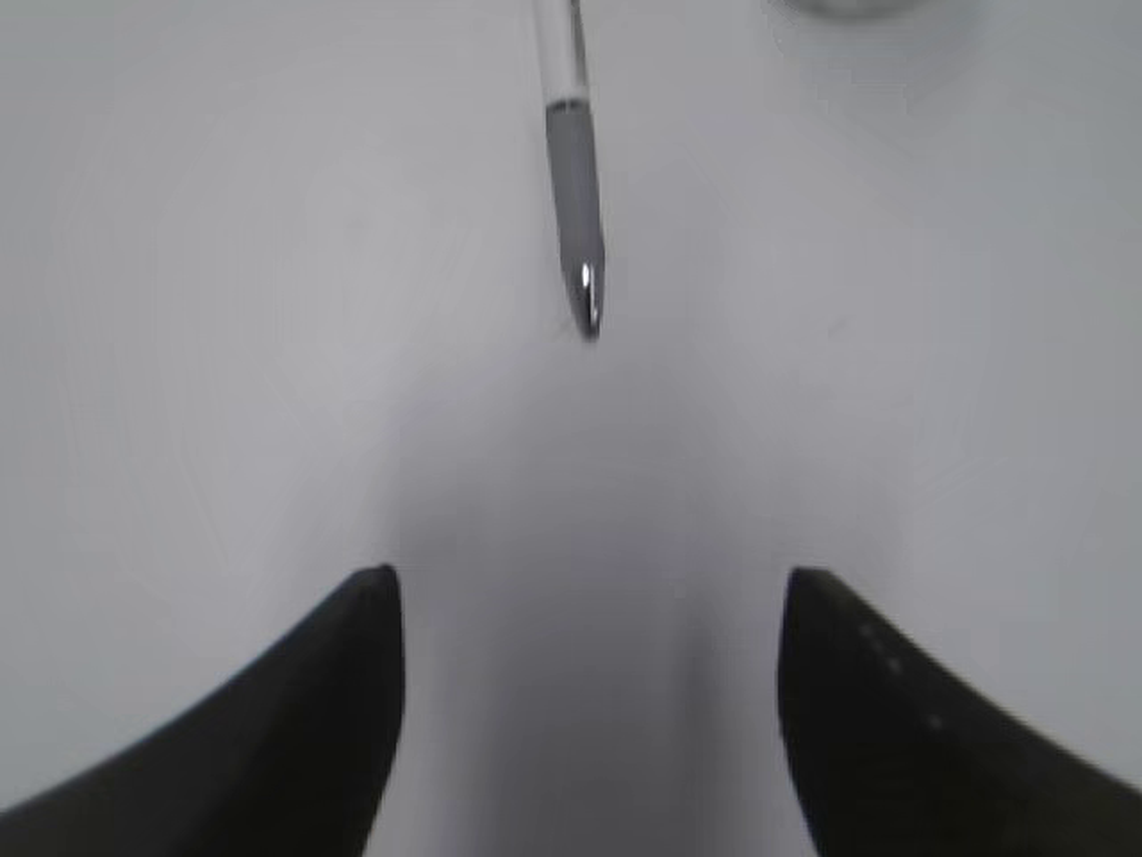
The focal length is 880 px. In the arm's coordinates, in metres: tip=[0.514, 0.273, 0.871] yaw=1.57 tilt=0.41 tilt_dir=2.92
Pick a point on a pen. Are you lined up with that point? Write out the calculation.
Pen: pixel (573, 161)
Where the gripper would land: (548, 553)
Gap right in the image ≈ 0.006 m
Gap up in the image ≈ 0.095 m
Image right, in the arm's axes = (cos(yaw), sin(yaw)) = (cos(1.57), sin(1.57)) = (0.001, 1.000)
Image up, in the arm's axes = (-sin(yaw), cos(yaw)) = (-1.000, 0.001)
Move = gap right * image right + gap up * image up = 0.006 * (0.001, 1.000) + 0.095 * (-1.000, 0.001) = (-0.095, 0.006) m
Target = tip + move = (0.514, 0.273) + (-0.095, 0.006) = (0.419, 0.279) m
Length of the move = sqrt((-0.095)^2 + 0.006^2) = 0.095 m
Lined up (within 0.02 m)? 0.095 >= 0.02, so no
